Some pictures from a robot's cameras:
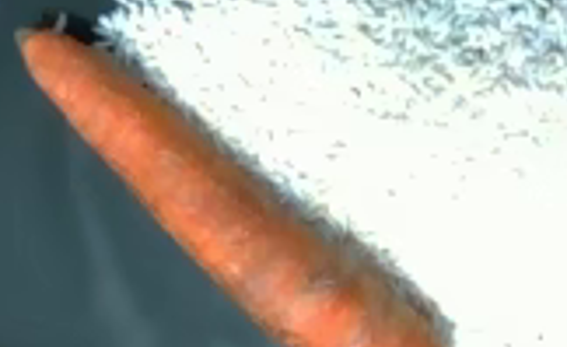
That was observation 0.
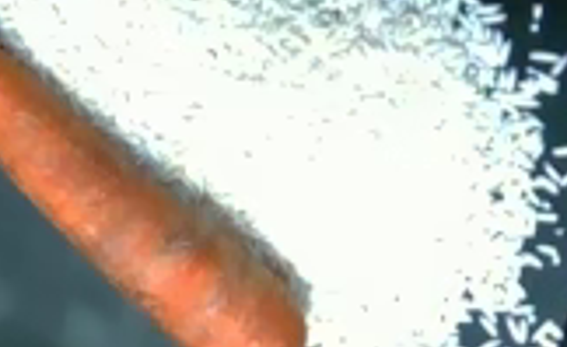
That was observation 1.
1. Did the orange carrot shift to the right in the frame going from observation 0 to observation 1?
No
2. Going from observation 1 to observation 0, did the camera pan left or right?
Left
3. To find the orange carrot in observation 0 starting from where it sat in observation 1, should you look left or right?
Right
